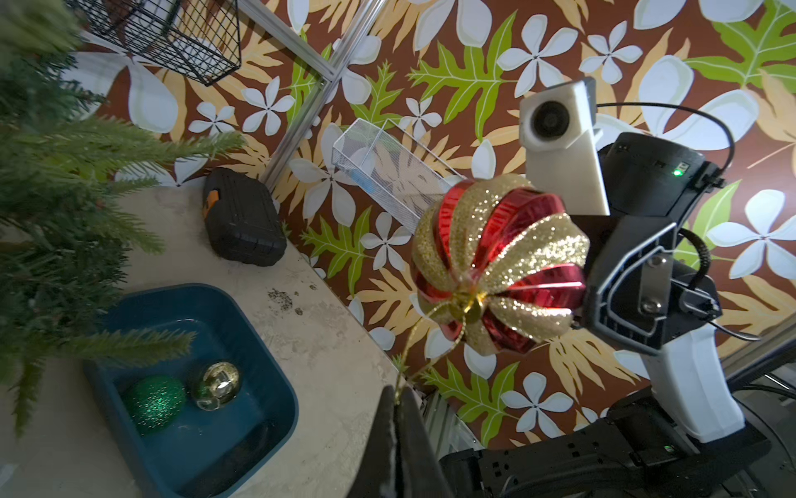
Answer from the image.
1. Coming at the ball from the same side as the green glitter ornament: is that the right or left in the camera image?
left
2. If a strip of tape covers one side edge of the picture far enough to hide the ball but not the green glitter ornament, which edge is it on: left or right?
right
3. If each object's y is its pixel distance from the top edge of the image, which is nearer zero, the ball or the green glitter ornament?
the ball
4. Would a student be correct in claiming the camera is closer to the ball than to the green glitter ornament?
yes
